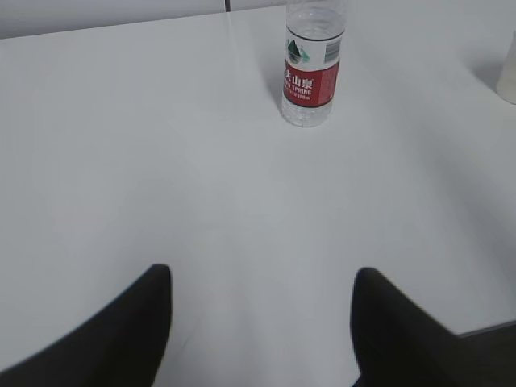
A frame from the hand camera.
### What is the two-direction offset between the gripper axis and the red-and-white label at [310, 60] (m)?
right: 0.049 m and up: 0.044 m

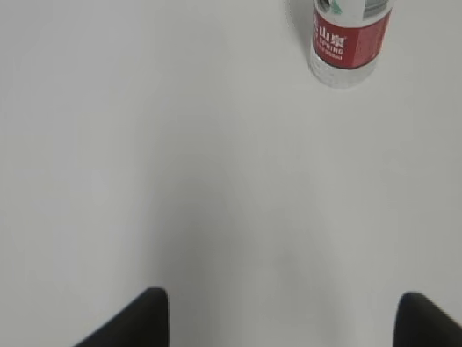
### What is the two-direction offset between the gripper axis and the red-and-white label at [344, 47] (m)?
right: 0.050 m and up: 0.062 m

